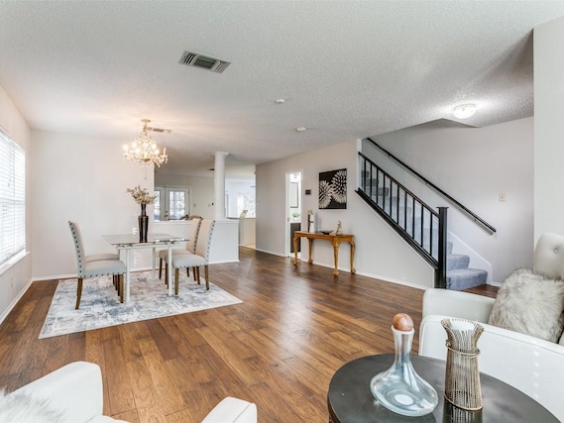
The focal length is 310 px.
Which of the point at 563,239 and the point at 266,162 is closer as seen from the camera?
the point at 563,239

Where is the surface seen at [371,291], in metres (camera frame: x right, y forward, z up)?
(1.24, 4.33, -1.12)

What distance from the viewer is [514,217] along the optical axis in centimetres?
458

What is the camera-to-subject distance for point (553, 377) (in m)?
1.18

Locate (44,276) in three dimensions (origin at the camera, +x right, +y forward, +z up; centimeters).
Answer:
(-385, 488, -106)

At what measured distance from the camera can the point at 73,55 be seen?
251 centimetres

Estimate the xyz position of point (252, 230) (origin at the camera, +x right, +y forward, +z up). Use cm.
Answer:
(-100, 1018, -63)

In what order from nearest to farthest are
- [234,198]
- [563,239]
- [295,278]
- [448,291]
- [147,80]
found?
[563,239], [448,291], [147,80], [295,278], [234,198]

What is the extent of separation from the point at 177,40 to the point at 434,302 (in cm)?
259

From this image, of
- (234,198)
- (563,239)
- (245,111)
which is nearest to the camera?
(563,239)

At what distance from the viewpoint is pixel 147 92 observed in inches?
130

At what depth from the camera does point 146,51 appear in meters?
2.45

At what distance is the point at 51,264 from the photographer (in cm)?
491

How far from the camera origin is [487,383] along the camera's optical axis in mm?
1085

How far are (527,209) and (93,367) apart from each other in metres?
5.36

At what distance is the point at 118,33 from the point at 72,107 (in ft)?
6.88

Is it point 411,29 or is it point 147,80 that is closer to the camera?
point 411,29

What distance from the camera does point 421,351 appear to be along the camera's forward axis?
5.14ft

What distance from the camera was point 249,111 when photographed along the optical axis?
3.98m

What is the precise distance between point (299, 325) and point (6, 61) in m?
3.55

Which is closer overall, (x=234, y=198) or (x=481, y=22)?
(x=481, y=22)

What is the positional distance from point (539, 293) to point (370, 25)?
1.90 m

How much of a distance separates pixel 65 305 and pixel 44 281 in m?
1.72
